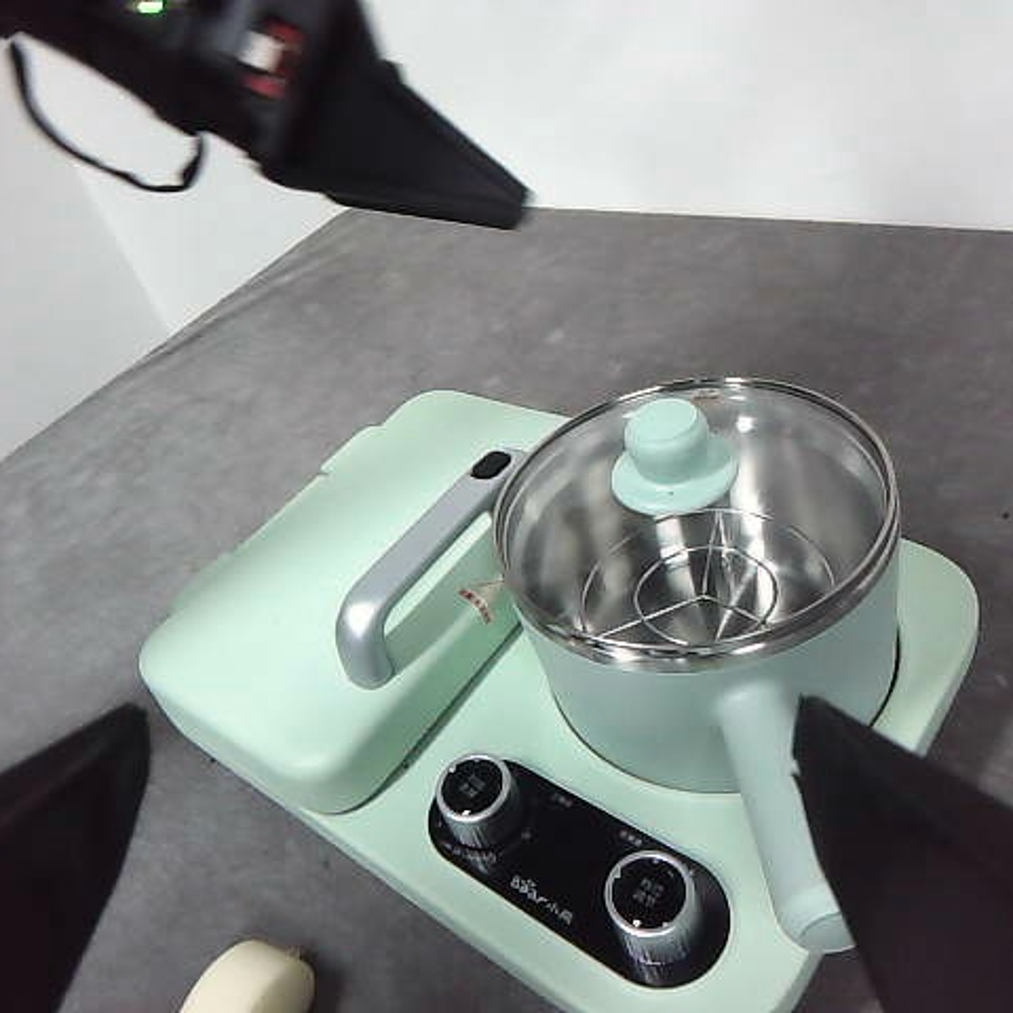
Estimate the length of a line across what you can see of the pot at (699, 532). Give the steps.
Actual size ≈ 17.3 cm
Opposite edges: (606, 758), (819, 396)
Apparent size = √((819 − 606)² + (758 − 396)²) = 420 px
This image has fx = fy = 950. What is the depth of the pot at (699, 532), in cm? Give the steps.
Distance = focal length × actual size / apparent size = 950 × 17.3 / 420 = 39.1 cm
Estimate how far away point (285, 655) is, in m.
0.460
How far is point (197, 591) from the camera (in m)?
0.521
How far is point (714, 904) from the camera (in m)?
0.345
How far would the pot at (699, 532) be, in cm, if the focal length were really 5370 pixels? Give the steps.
Distance = focal length × actual size / apparent size = 5370 × 17.3 / 420 = 221.2 cm
